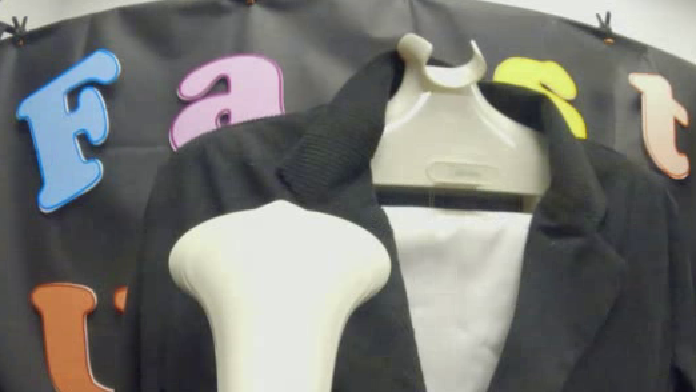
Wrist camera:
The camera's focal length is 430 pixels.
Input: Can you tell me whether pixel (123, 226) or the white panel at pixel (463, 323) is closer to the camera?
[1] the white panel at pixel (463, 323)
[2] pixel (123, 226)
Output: [1] the white panel at pixel (463, 323)
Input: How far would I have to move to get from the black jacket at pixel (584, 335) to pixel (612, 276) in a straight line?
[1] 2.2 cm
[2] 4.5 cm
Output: [2] 4.5 cm
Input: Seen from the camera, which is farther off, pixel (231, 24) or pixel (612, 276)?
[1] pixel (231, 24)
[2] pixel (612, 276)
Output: [1] pixel (231, 24)
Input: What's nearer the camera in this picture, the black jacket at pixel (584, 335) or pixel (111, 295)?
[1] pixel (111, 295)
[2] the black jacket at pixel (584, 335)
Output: [2] the black jacket at pixel (584, 335)
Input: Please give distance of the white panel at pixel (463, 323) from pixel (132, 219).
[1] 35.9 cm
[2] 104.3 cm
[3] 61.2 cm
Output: [3] 61.2 cm
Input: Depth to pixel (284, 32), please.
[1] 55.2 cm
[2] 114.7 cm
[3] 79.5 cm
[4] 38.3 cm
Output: [3] 79.5 cm
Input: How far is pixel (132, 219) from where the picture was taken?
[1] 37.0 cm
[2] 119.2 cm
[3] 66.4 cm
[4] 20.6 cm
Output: [3] 66.4 cm
